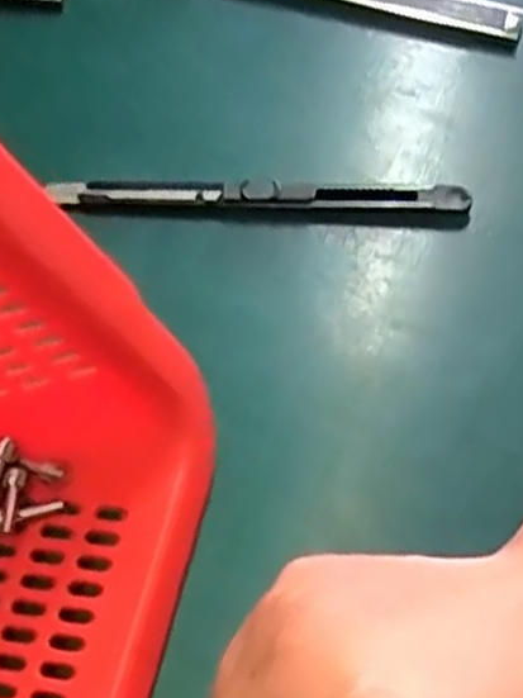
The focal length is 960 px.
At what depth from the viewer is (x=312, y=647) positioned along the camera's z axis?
0.593ft

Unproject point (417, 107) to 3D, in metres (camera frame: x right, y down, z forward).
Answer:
(0.061, -0.093, 0.369)

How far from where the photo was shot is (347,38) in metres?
0.386

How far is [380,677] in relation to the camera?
0.561 ft

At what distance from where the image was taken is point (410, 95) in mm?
371

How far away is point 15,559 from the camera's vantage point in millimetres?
280

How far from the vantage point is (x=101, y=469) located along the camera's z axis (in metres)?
0.286

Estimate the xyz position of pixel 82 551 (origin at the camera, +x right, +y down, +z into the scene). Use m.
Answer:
(-0.050, 0.057, 0.276)

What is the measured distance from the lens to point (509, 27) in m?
0.373

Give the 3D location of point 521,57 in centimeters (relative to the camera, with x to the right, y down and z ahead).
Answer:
(10.2, -11.4, 37.1)

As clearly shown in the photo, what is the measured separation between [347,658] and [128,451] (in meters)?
0.124

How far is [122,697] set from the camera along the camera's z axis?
25.5cm

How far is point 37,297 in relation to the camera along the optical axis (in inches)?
9.52
